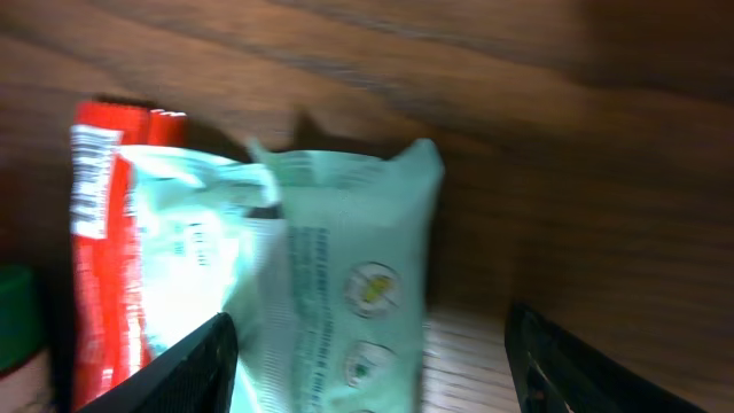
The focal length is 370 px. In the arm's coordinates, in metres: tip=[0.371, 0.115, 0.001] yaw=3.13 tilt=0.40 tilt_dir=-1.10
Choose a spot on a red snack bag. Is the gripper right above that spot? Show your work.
Red snack bag: at (110, 125)
Going straight down, the gripper lands at: (362, 341)
Gap right in the image: about -0.076 m
Gap up in the image: about 0.056 m
Image right, in the arm's axes = (cos(yaw), sin(yaw)) = (cos(3.13), sin(3.13)) = (-1.000, 0.012)
Image up, in the arm's axes = (-sin(yaw), cos(yaw)) = (-0.012, -1.000)
Move = gap right * image right + gap up * image up = -0.076 * (-1.000, 0.012) + 0.056 * (-0.012, -1.000) = (0.075, -0.057) m
Target = tip + move = (0.371, 0.115) + (0.075, -0.057) = (0.446, 0.058) m
Distance to move = sqrt(0.075^2 + (-0.057)^2) = 0.094 m
Lined up (within 0.02 m)? 0.094 >= 0.02, so no
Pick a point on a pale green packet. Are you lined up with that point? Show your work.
Pale green packet: at (358, 196)
Going straight down, the gripper lands at: (362, 341)
Gap right in the image: about 0.000 m
Gap up in the image: about 0.037 m
Image right, in the arm's axes = (cos(yaw), sin(yaw)) = (cos(3.13), sin(3.13)) = (-1.000, 0.012)
Image up, in the arm's axes = (-sin(yaw), cos(yaw)) = (-0.012, -1.000)
Move = gap right * image right + gap up * image up = 0.000 * (-1.000, 0.012) + 0.037 * (-0.012, -1.000) = (0.000, -0.037) m
Target = tip + move = (0.371, 0.115) + (0.000, -0.037) = (0.371, 0.078) m
Distance to move = sqrt(0.000^2 + (-0.037)^2) = 0.037 m
Lined up (within 0.02 m)? 0.037 >= 0.02, so no
